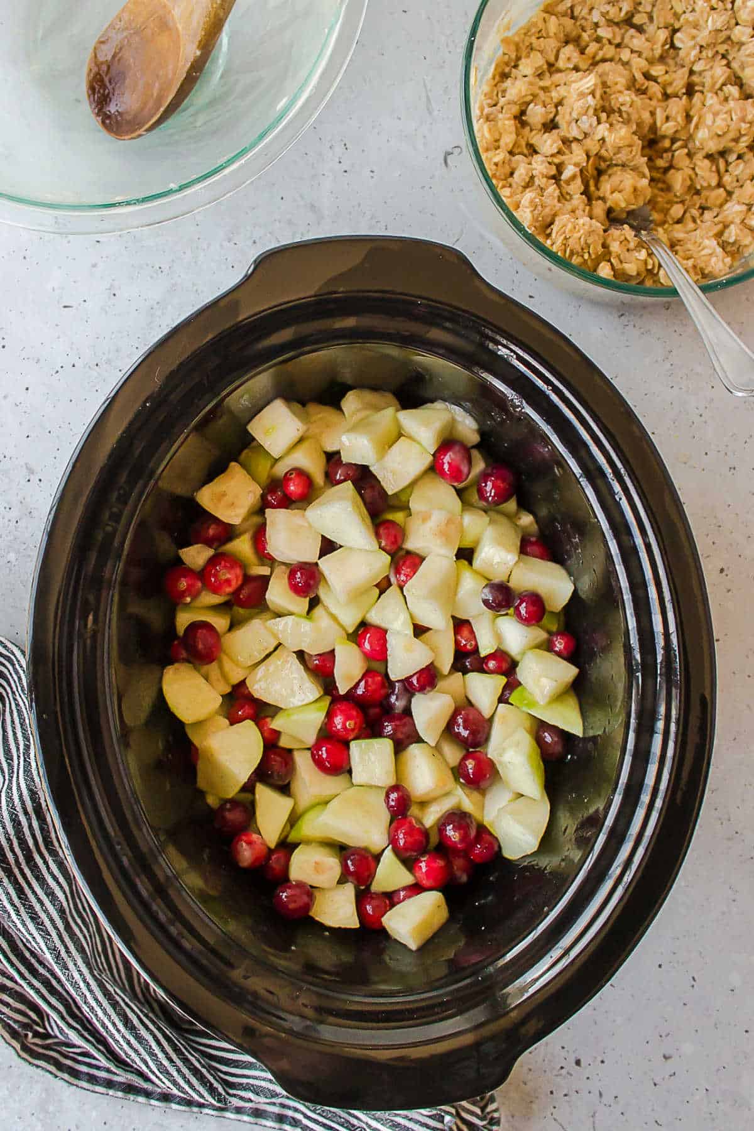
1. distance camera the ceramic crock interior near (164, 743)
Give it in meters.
approx. 0.519 meters
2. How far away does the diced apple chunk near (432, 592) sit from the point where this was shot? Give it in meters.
approx. 0.525 meters
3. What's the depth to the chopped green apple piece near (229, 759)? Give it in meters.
approx. 0.525 meters
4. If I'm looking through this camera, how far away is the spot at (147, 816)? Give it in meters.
approx. 0.485 meters
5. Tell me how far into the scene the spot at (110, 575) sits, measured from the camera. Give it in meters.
approx. 0.488 meters
